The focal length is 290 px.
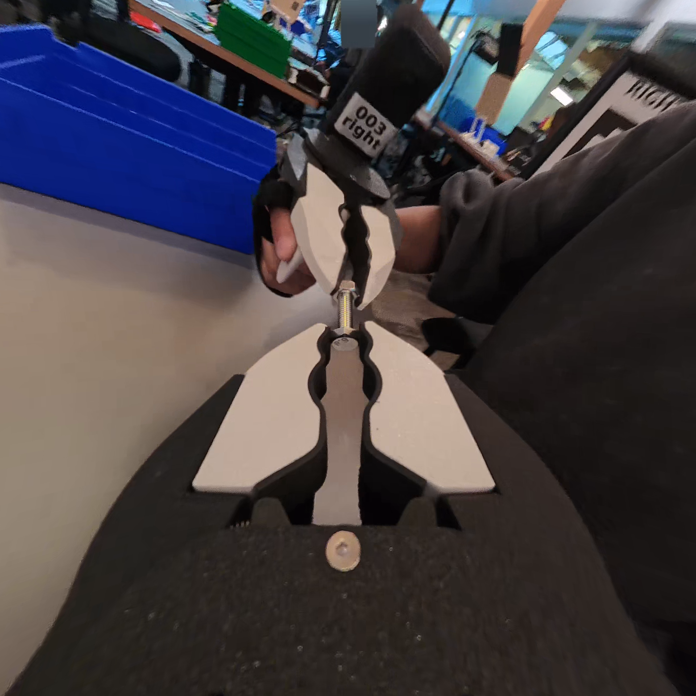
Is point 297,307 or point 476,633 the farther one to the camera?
point 297,307

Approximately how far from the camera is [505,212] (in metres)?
0.37

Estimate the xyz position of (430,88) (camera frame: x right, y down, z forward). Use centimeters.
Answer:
(5.1, -16.3, 18.3)

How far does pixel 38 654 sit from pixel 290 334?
30.5 cm

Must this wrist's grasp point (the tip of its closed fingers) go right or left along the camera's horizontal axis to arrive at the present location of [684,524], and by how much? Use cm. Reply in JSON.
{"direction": "right", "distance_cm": 24.8}

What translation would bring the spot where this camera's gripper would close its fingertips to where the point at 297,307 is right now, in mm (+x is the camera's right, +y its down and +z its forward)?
(-64, -43, 232)

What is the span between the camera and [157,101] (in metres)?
0.41

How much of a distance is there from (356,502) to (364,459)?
19.9 centimetres

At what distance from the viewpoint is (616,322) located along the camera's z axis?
0.28 meters

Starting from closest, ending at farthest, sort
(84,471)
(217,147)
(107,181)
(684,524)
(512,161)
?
1. (84,471)
2. (684,524)
3. (107,181)
4. (217,147)
5. (512,161)

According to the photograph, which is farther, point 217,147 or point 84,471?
point 217,147

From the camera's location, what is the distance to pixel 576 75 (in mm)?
3899

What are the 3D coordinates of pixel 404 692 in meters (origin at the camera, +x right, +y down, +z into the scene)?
(0.007, 0.043, 0.036)

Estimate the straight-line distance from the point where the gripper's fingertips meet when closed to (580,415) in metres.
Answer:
0.28

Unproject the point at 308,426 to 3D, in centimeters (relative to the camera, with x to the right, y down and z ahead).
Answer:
(-1.0, 2.0, 7.6)

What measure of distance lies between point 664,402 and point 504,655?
31.2 centimetres

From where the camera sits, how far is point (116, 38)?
145.1cm

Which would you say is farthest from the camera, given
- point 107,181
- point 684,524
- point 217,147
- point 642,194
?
point 217,147

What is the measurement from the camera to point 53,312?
0.797ft

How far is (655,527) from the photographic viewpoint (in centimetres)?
22.8

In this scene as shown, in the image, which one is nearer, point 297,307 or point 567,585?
point 567,585

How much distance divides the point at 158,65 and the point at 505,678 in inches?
91.76

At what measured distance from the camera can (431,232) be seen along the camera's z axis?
1.359ft

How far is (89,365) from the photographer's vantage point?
0.23 metres

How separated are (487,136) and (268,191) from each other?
3016 millimetres

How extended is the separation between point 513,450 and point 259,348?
0.27m

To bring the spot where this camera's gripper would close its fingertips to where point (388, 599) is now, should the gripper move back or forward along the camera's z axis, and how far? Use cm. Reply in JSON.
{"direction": "back", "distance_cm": 9.9}
